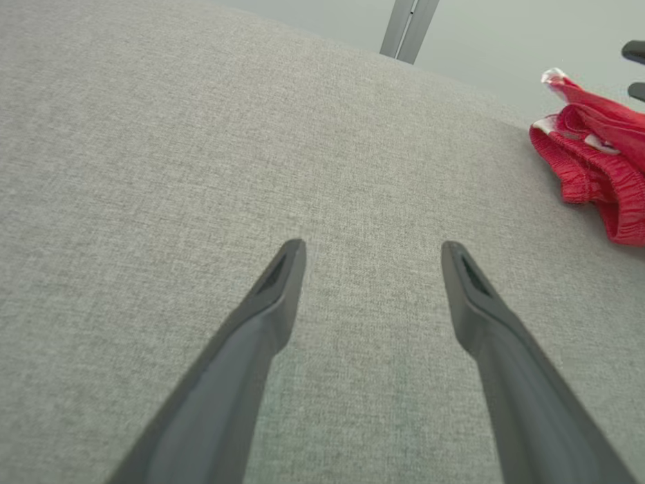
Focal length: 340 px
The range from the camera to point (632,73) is 0.583 meters.
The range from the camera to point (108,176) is 0.170 meters.
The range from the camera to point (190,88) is 0.225 meters.
